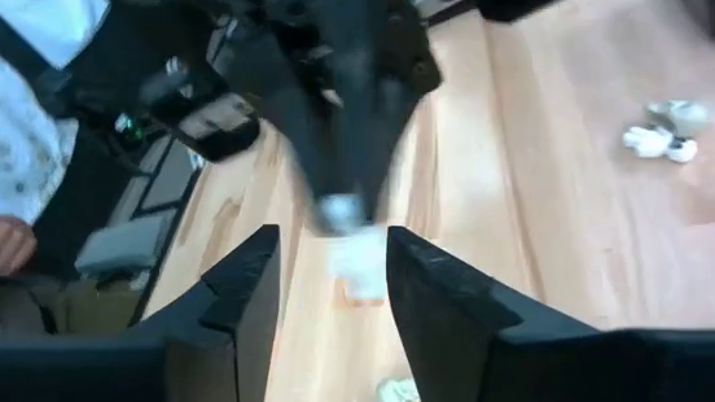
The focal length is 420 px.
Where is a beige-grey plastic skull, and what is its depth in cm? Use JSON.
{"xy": [683, 116], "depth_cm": 25.1}
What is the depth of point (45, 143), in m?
2.242
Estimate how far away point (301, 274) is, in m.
0.364
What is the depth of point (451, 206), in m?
0.322
